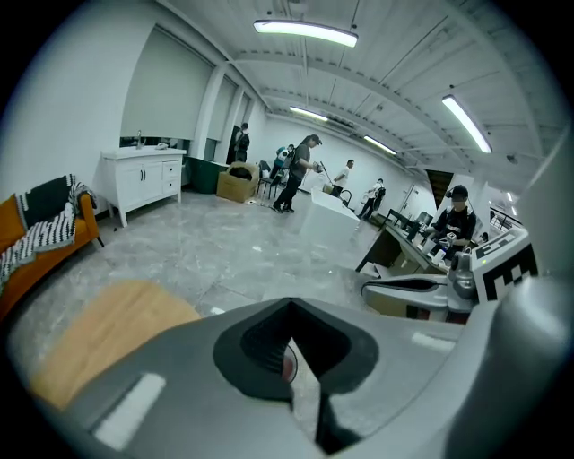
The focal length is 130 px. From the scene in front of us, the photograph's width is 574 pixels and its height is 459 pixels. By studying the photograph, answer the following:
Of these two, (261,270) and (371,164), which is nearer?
(261,270)

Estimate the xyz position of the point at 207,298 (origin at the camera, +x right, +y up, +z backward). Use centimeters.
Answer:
(-57.5, -46.9, -80.9)

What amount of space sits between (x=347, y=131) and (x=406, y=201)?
3709 mm

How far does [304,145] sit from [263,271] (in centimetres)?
211.8

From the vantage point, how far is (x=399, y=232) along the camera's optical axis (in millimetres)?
1122

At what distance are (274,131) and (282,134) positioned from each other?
0.317 metres

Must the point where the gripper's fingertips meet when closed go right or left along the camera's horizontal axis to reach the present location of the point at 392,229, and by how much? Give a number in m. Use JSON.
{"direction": "right", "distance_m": 1.058}

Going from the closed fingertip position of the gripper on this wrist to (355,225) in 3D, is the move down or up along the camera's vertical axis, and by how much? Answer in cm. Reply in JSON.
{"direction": "up", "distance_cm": 13.3}

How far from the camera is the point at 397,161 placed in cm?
401.7

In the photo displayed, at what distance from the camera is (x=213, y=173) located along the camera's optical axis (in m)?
2.086

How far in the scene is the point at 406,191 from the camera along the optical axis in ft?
14.950

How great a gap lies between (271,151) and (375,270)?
4907 mm

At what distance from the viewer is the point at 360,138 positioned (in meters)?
3.971

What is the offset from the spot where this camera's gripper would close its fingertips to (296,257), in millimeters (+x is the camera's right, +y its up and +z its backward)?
(65, -254, -1435)

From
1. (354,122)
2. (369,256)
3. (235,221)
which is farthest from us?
(354,122)

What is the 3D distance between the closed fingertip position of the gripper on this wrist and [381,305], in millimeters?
111

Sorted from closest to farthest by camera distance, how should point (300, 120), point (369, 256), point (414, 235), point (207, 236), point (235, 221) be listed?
point (414, 235), point (207, 236), point (369, 256), point (235, 221), point (300, 120)

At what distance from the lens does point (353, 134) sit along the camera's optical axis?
3943 millimetres

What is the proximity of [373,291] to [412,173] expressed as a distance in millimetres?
6424

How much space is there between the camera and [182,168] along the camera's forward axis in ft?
6.414

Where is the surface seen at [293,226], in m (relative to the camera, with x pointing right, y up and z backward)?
(0.061, 0.080, -2.247)

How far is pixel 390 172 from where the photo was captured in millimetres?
4380

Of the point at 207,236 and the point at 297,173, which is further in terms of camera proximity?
the point at 297,173

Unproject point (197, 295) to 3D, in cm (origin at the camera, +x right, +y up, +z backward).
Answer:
(-64.7, -45.2, -79.5)

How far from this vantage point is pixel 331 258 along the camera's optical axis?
1744 mm

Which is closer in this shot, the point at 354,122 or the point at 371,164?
the point at 354,122

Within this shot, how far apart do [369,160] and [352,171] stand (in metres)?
0.798
